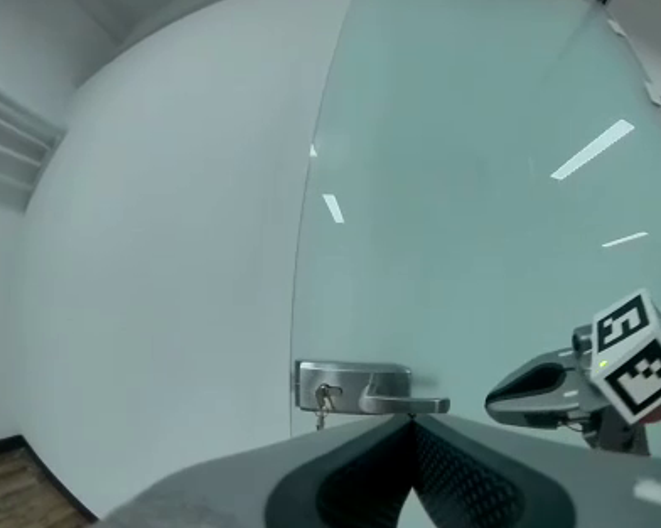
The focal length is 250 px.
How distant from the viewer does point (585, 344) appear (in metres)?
0.148

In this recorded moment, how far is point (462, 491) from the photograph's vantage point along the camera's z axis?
5.6 centimetres

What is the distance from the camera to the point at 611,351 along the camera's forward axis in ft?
0.355

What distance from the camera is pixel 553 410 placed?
0.141 m

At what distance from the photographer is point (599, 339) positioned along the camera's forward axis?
12.8 cm
